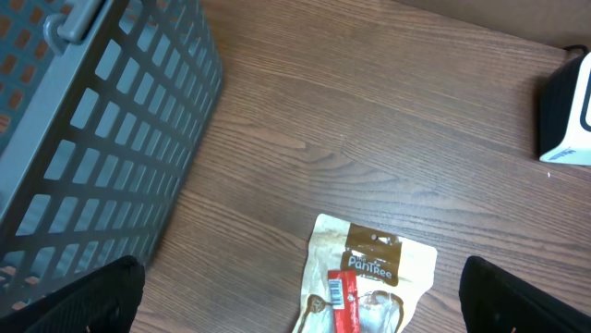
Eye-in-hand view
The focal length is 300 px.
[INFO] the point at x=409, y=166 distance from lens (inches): 16
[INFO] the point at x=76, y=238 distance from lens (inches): 9
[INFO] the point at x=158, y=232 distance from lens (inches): 15
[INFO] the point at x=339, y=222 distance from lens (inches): 16
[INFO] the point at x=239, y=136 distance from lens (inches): 17
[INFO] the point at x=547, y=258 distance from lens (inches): 15
